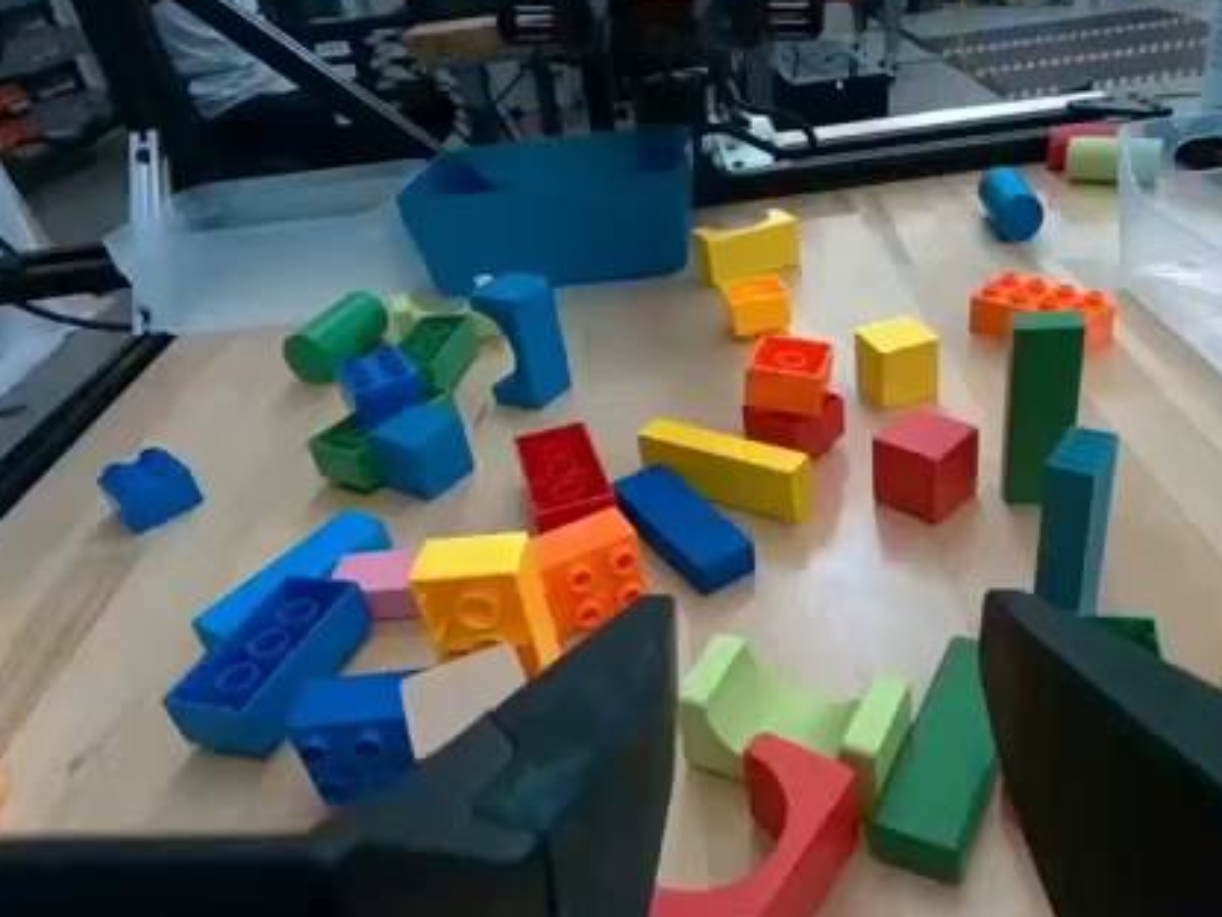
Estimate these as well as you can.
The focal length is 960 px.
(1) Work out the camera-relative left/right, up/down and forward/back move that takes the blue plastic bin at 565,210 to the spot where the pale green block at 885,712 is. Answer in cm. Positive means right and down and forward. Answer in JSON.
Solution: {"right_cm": 15, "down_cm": 24, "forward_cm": -34}
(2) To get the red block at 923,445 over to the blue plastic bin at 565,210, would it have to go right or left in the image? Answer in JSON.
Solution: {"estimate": "left"}
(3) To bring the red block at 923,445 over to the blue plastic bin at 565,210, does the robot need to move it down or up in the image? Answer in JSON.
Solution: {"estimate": "up"}
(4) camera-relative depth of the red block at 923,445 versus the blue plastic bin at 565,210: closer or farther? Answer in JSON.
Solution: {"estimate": "closer"}
